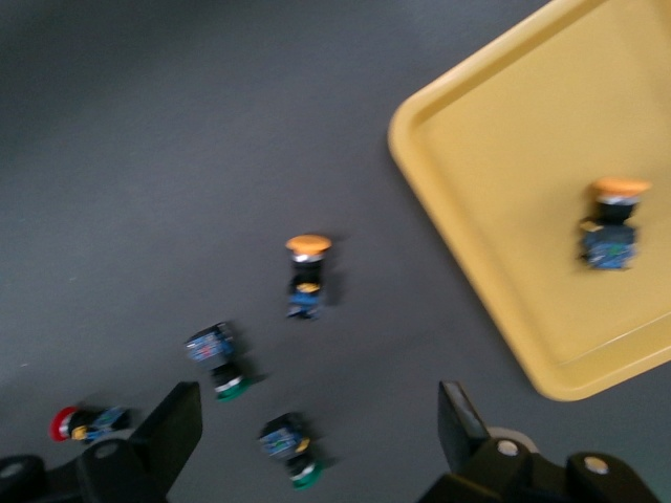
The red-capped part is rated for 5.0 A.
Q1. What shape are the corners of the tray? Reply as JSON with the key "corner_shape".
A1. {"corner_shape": "rounded"}

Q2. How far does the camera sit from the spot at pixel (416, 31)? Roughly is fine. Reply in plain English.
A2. The spot at pixel (416, 31) sits about 35 cm away.

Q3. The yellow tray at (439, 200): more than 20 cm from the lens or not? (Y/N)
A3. Y.

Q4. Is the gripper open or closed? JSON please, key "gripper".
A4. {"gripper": "open"}

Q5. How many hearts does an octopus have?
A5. Three hearts

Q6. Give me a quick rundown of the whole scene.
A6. A dark grey surface has several small parts with black bodies and coloured caps lying on it, in orange, green and red. A yellow tray at the right holds one more orange-capped part. Black gripper fingers show along the bottom edge.

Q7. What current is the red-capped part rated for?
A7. The red-capped part is rated for 5.0 A.

